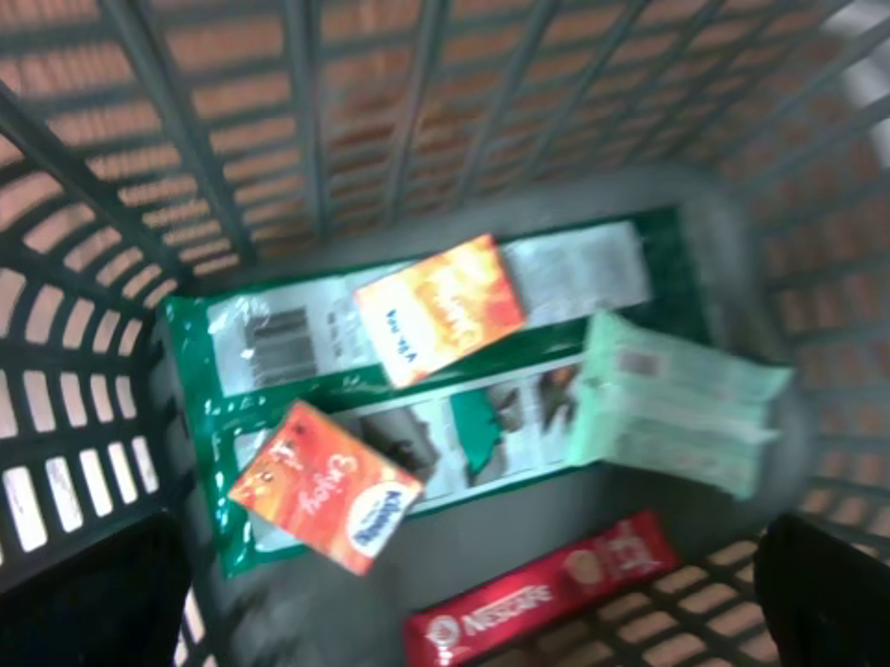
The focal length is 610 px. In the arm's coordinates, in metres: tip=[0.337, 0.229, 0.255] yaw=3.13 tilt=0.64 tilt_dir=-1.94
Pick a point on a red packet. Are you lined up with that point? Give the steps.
Red packet: pixel (321, 484)
Going straight down, the gripper lands at: (358, 459)
Offset right in the image: about -0.016 m
Offset up in the image: about -0.010 m
Image right, in the arm's axes = (cos(yaw), sin(yaw)) = (cos(3.13), sin(3.13)) = (-1.000, 0.012)
Image up, in the arm's axes = (-sin(yaw), cos(yaw)) = (-0.012, -1.000)
Move = offset right * image right + offset up * image up = -0.016 * (-1.000, 0.012) + (-0.010) * (-0.012, -1.000) = (0.016, 0.010) m
New position = tip + move = (0.337, 0.229) + (0.016, 0.010) = (0.353, 0.239) m
Length of the move = sqrt(0.016^2 + 0.010^2) = 0.019 m
Lined up (within 0.02 m)? 0.019 < 0.02, so yes
